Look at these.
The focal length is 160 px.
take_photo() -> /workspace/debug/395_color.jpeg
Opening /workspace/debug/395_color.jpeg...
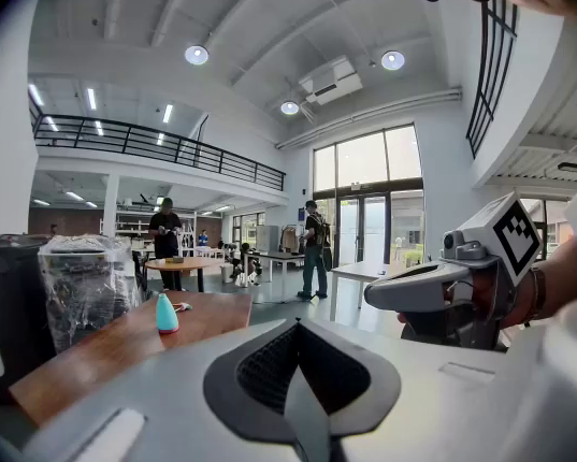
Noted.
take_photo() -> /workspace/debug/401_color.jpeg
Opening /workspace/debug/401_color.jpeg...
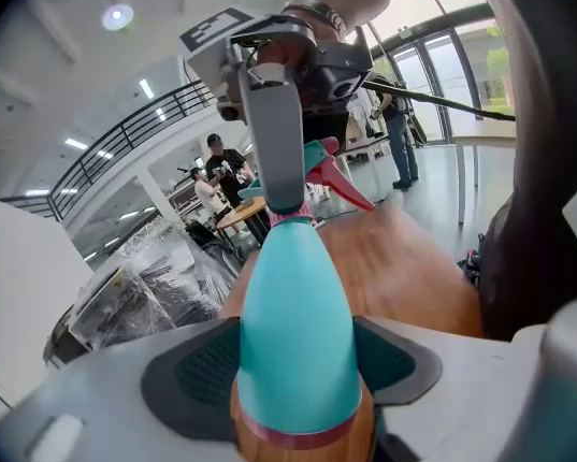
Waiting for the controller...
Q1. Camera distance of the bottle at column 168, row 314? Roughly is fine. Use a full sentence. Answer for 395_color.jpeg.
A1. From where the picture was taken, the bottle at column 168, row 314 is about 0.5 meters away.

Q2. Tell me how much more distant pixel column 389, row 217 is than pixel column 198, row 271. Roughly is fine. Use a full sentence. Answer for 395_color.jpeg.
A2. The range offset of pixel column 389, row 217 beyond pixel column 198, row 271 is 1.7 meters.

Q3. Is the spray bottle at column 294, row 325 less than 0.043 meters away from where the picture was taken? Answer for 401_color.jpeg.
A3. No.

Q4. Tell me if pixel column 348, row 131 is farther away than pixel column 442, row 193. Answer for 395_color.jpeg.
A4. Yes.

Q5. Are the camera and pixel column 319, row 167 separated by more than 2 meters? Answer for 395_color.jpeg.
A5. Yes.

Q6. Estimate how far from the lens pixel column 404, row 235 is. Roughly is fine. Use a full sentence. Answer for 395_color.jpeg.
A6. Pixel column 404, row 235 sits 3.4 meters from the camera.

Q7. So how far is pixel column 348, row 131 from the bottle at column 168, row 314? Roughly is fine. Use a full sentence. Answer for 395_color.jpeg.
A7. The distance from pixel column 348, row 131 to the bottle at column 168, row 314 is 5.2 meters.

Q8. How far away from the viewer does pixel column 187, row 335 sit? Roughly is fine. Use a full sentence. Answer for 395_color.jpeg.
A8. The z-distance from the camera to pixel column 187, row 335 is 0.5 meters.

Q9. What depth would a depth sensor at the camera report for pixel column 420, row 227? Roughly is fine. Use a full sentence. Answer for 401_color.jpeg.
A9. The depth of pixel column 420, row 227 is 0.3 meters.

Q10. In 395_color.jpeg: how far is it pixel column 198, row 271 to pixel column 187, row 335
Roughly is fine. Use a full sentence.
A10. Pixel column 187, row 335 lies at a distance from pixel column 198, row 271 of about 1.7 meters.

